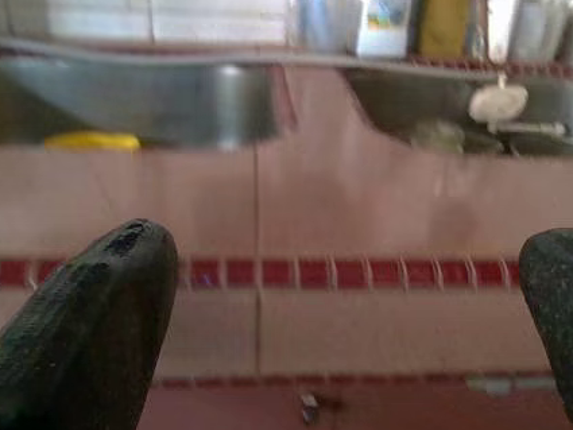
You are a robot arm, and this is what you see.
Relative to the camera, point column 97, row 359 sits at a depth of seven centimetres.
The distance from the camera to point column 572, row 150 is seventy-two centimetres.
Of point column 250, row 310 and point column 216, row 136, the lower depth value goes to point column 250, row 310.
Measured point to point, point column 362, row 332 and point column 216, row 136 are forty-six centimetres apart.
Measured from the camera, point column 302, row 289 is twenty-eight centimetres away.
Of point column 72, row 128 and point column 362, row 332, the one in front from the camera's view is point column 362, row 332.
